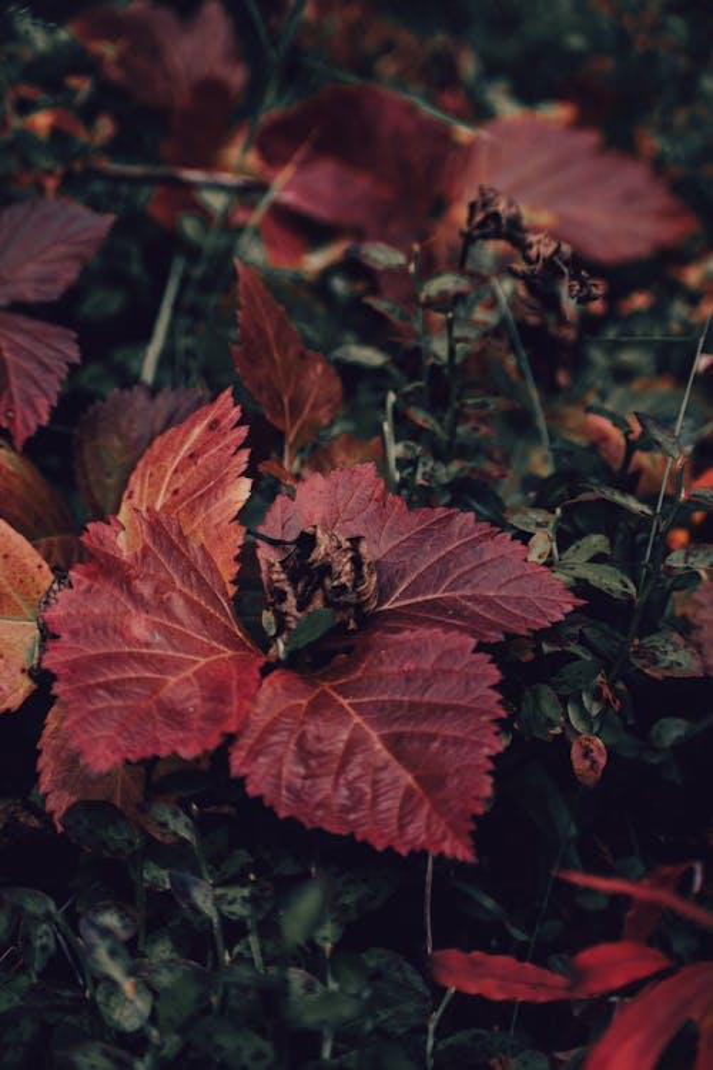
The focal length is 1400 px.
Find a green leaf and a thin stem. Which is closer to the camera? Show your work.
Green leaf: at (599, 578), depth ≈ 32.9 cm
Thin stem: at (525, 371), depth ≈ 43.6 cm
Depths: 32.9 < 43.6
Answer: green leaf
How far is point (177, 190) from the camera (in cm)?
55.4
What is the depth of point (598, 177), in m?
0.573
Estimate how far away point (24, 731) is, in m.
0.365
